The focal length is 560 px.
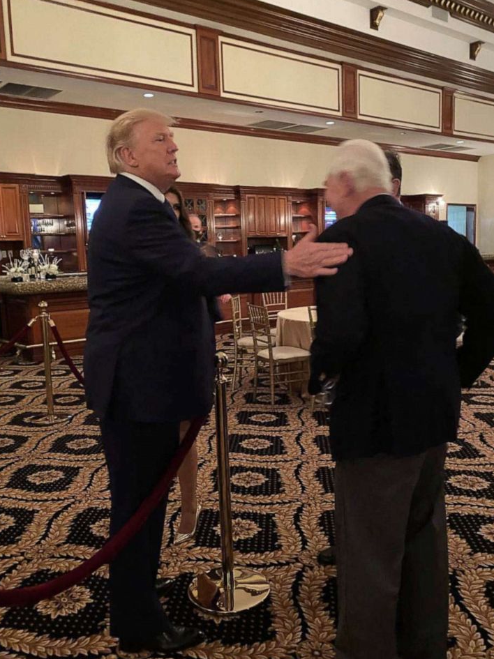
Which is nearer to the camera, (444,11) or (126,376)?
(126,376)

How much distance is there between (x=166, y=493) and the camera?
1.81 metres

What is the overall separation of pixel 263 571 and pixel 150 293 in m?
1.38

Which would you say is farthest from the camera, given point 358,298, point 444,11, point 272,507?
point 444,11

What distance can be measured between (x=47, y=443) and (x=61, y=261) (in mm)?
6588

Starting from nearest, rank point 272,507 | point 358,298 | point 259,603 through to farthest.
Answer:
point 358,298
point 259,603
point 272,507

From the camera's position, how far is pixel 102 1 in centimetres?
596

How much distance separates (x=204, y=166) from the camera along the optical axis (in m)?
11.1

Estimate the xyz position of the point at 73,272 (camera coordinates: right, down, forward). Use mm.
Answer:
(-2957, -975, 9646)

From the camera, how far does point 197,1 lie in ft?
20.9

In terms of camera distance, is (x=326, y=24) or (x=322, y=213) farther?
(x=322, y=213)

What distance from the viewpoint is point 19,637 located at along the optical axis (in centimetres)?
202

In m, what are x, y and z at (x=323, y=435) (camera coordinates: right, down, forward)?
(0.56, 0.78, 4.16)

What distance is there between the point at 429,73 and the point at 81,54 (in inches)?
221

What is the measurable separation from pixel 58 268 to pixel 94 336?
350 inches

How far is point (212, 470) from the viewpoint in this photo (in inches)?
138

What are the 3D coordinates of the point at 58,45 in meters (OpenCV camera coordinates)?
(-1.90, -2.88, 5.73)

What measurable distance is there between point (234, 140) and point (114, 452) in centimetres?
1056

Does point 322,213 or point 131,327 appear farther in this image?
point 322,213

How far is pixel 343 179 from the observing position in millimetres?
1461

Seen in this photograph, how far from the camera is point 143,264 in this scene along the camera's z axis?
62.3 inches

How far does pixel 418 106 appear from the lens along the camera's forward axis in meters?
9.20

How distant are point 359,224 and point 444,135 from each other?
9.45 metres
